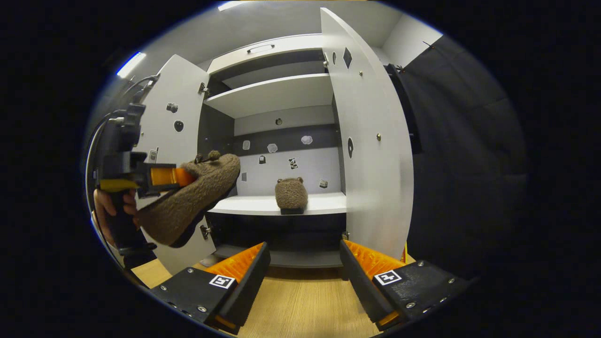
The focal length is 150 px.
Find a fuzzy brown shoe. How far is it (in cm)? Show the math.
Position in the image: (291, 191)
Endpoints: (275, 197), (307, 194)
Size in pixels = √((307 − 275)² + (197 − 194)²) = 32 px
Physical size ≈ 7.7 cm
Distance from the camera = focal length × physical size / size in pixels = 150 × 7.7 / 32 = 36.1 cm
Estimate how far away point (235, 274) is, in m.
0.083
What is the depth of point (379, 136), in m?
0.138
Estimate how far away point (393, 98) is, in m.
0.101
